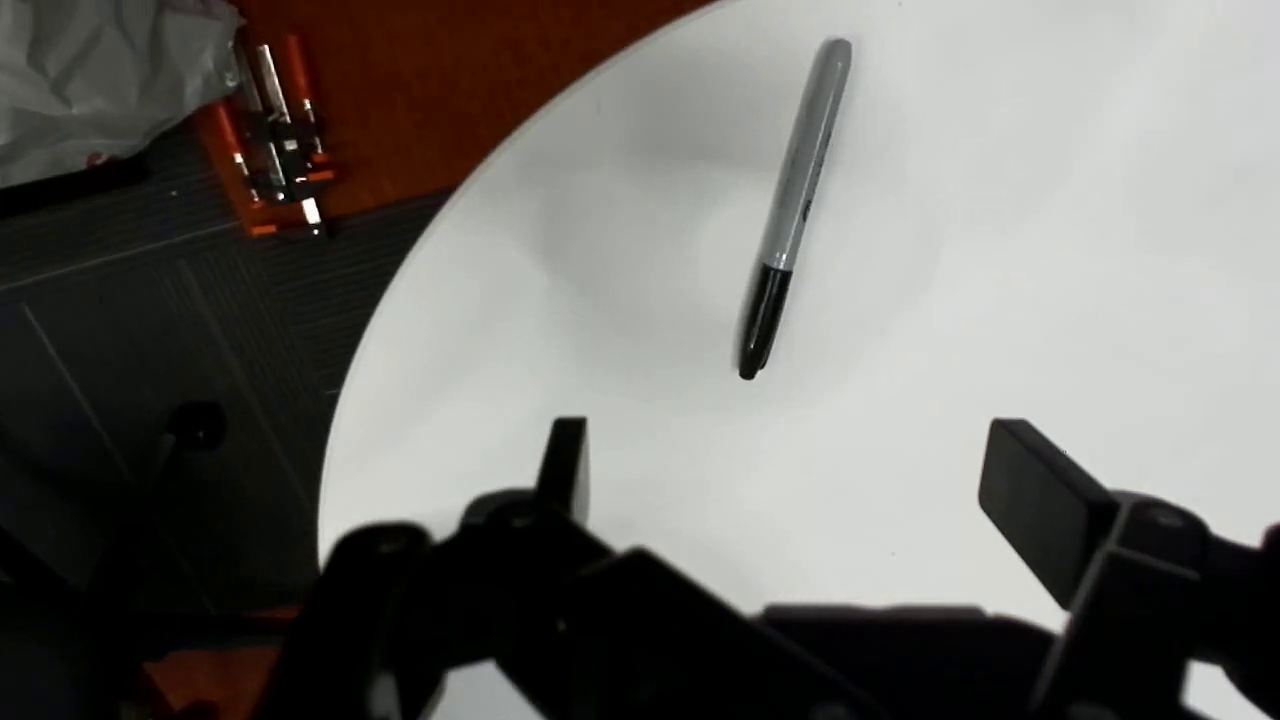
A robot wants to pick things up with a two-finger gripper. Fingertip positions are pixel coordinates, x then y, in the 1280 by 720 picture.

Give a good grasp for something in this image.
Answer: [[737, 214], [828, 230]]

